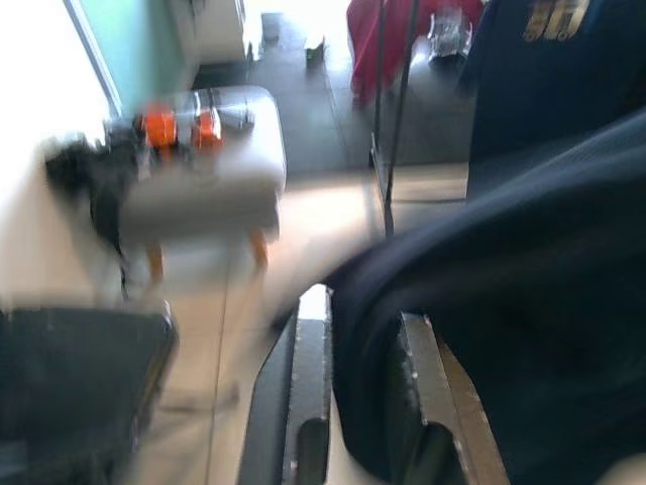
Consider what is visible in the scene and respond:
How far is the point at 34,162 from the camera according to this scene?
966 millimetres

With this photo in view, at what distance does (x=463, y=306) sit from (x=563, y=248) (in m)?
0.03

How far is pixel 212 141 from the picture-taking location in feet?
3.67

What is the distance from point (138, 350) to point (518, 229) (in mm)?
758

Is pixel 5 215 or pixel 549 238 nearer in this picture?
pixel 549 238

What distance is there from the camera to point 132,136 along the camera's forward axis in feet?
3.60

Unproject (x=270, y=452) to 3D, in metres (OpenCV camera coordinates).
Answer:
(-0.009, 0.032, 0.063)

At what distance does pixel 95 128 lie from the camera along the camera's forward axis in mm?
1060

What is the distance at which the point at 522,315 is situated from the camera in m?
0.10

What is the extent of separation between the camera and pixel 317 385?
70 mm

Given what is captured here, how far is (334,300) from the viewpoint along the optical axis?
98mm

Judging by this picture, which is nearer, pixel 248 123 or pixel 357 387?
pixel 357 387

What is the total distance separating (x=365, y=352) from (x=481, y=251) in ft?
0.12

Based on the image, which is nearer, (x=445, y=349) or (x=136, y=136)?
(x=445, y=349)

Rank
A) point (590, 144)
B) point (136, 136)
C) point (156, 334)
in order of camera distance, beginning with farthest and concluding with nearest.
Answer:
point (136, 136), point (156, 334), point (590, 144)

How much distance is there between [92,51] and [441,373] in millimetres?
1535

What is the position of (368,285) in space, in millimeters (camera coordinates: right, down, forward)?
(10, 10, 97)

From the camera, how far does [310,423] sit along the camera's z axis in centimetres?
6.5

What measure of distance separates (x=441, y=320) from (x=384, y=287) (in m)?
0.01

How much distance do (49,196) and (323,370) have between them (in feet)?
3.81

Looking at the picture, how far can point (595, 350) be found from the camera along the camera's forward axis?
102 mm

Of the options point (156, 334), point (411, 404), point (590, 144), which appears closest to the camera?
point (411, 404)

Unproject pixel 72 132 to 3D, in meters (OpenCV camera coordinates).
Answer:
(-0.680, -0.290, 1.091)
